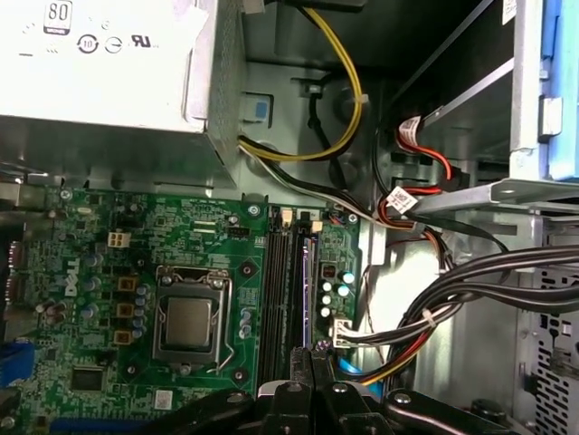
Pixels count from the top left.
The CPU socket measures 5 centimetres across.
The straight-line distance between the motherboard located at x=166, y=299 and the CPU socket located at x=194, y=296 is 2 centimetres.
